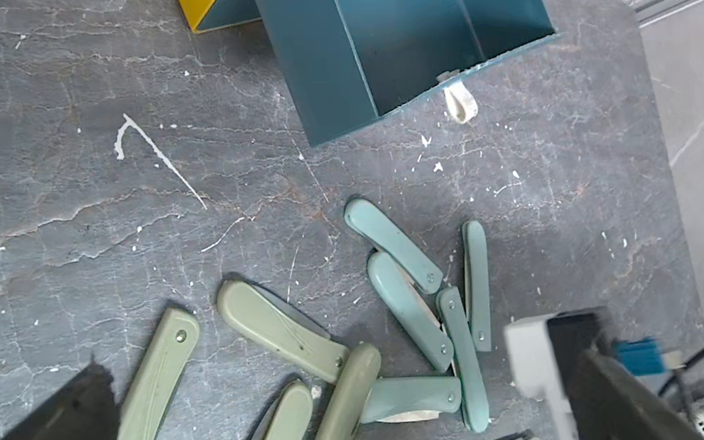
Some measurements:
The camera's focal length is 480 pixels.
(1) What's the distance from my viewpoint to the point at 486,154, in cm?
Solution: Approx. 46.1 centimeters
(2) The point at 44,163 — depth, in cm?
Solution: Approx. 24.5 centimeters
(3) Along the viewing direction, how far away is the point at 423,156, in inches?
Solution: Approx. 16.1 inches
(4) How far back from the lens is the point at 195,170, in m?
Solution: Approx. 0.291 meters
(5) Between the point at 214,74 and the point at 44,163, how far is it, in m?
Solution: Approx. 0.110 meters
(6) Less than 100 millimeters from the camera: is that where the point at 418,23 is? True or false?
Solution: False
